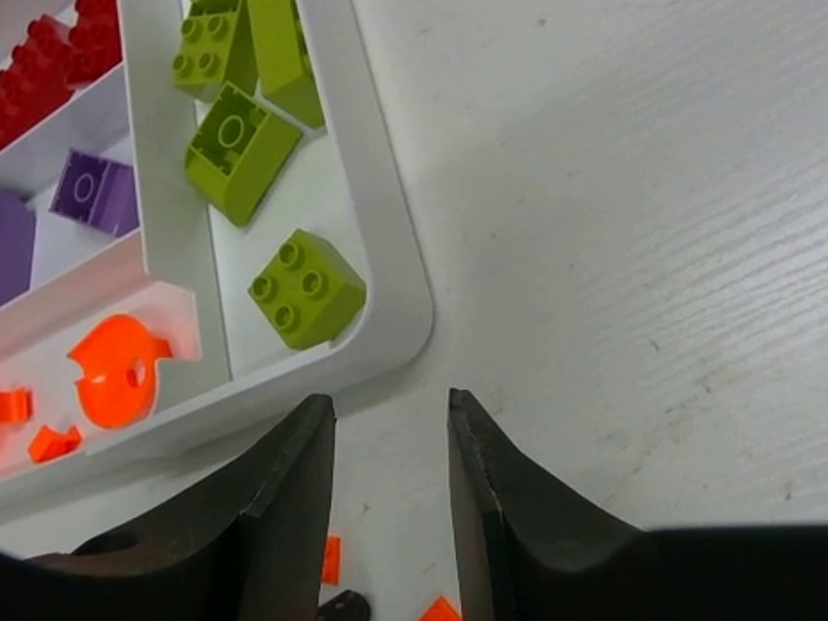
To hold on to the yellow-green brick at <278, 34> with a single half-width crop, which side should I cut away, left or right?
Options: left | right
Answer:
right
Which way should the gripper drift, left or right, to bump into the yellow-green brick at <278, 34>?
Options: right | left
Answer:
left
